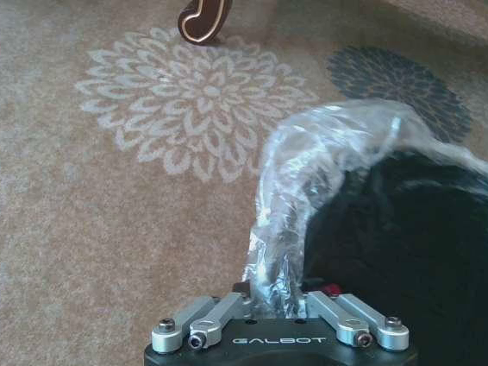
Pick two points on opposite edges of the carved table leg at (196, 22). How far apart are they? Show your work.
True size ≈ 9.6 cm
Opposite edges: (178, 22), (223, 22)
Size in the image = 223 - 178 = 45 px
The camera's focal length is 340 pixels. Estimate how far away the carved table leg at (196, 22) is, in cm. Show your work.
Depth = focal length · true size / size in the image = 340 · 9.6 / 45 = 72.5 cm
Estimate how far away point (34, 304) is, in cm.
36.5
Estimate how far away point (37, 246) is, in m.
0.401
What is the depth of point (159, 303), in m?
0.400
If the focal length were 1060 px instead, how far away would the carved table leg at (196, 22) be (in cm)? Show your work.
Depth = focal length · true size / size in the image = 1060 · 9.6 / 45 = 226.1 cm
